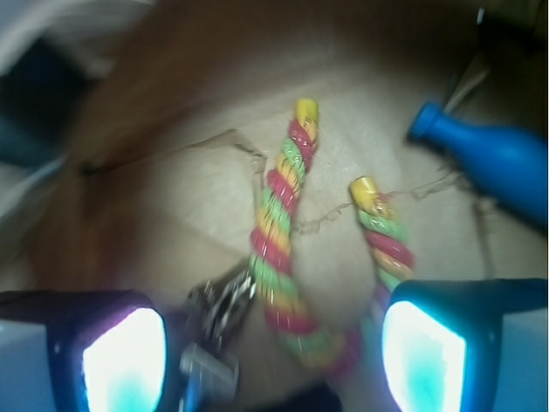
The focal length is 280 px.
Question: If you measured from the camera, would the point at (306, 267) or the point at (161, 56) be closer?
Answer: the point at (161, 56)

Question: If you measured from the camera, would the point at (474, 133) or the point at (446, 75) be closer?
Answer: the point at (474, 133)

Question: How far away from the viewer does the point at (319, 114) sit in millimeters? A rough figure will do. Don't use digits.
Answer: one hundred fifty-four millimetres

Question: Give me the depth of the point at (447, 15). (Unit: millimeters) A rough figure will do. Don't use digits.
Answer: one hundred thirty-eight millimetres

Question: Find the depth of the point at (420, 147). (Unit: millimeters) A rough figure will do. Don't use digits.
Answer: one hundred forty-eight millimetres

